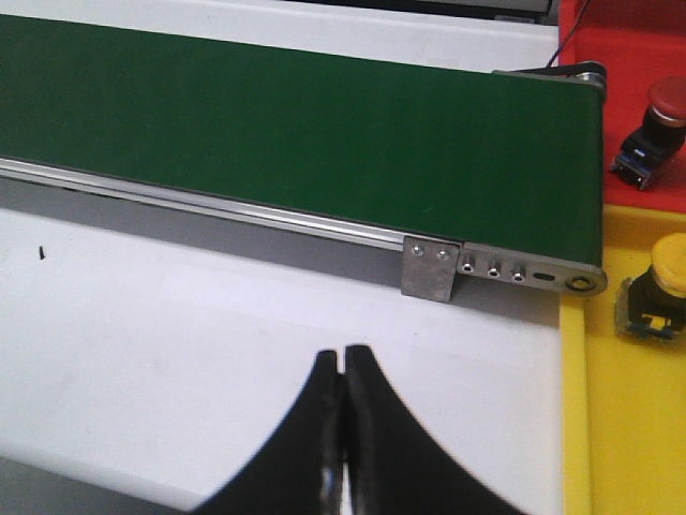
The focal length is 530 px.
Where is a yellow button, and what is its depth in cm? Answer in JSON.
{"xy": [670, 249], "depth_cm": 28.4}
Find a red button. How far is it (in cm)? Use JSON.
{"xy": [668, 91], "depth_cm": 34.7}
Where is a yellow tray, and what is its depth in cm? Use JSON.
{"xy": [625, 383], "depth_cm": 32.0}
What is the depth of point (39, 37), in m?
0.45
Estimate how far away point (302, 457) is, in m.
0.07
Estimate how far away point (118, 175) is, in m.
0.35
